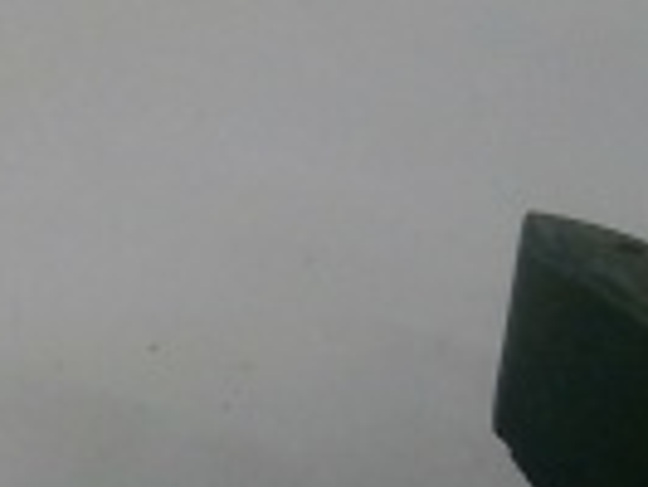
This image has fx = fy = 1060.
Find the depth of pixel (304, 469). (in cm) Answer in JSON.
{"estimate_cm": 13.9}

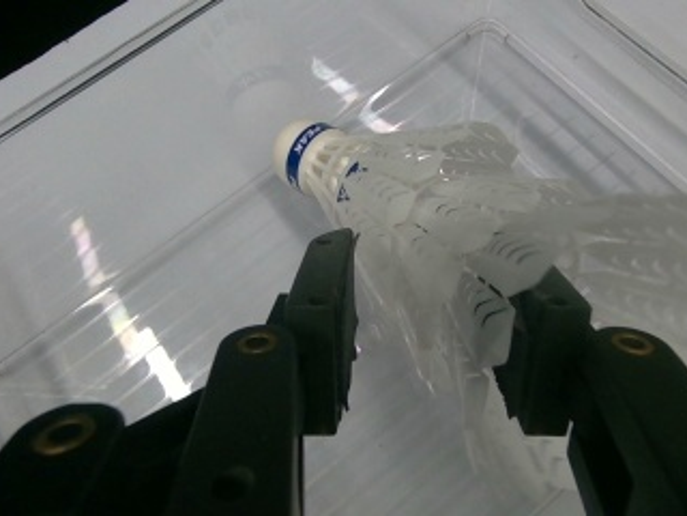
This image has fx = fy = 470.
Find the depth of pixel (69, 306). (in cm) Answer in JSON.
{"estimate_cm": 18.6}

